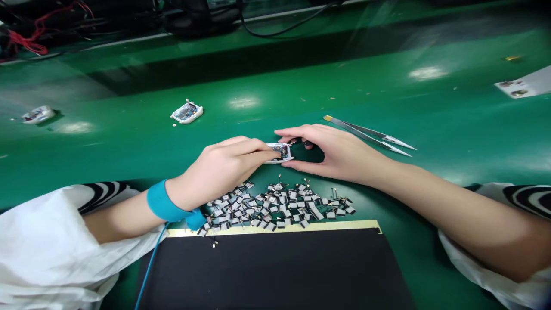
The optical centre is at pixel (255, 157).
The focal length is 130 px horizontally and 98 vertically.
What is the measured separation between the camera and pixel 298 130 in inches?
5.77

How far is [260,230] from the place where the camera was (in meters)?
0.149

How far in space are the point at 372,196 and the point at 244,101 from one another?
0.853 ft

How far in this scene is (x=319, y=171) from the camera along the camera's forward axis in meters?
0.151

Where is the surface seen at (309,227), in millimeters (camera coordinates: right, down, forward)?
(59, 103, 147)

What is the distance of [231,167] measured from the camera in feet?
0.374

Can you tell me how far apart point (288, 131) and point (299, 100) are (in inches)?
4.73

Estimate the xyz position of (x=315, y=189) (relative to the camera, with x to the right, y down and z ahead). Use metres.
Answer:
(0.074, 0.052, 0.168)

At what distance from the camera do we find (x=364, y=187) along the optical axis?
0.159 metres

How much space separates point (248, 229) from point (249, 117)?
208 mm

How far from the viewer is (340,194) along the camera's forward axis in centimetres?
16.1

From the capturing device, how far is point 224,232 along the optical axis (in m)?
0.153

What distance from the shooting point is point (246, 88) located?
0.823 feet

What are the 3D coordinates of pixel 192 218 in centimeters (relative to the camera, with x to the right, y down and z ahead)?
(-7.0, 8.9, 14.7)

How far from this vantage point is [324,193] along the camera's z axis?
0.165m
